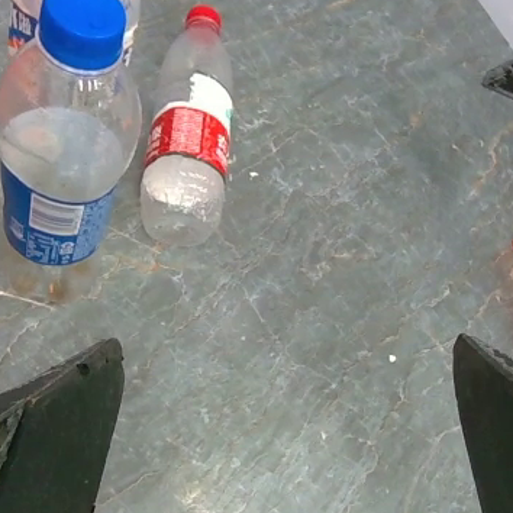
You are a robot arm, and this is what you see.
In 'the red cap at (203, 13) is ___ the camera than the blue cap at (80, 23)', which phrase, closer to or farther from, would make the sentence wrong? closer to
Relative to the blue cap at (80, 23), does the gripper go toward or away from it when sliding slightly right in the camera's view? away from
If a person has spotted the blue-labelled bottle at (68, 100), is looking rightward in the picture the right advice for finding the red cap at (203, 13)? yes
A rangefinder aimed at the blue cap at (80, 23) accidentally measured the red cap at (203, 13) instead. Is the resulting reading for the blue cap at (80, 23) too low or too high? too high
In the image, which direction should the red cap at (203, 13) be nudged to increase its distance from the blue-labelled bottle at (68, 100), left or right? right
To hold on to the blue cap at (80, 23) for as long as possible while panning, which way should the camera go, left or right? left
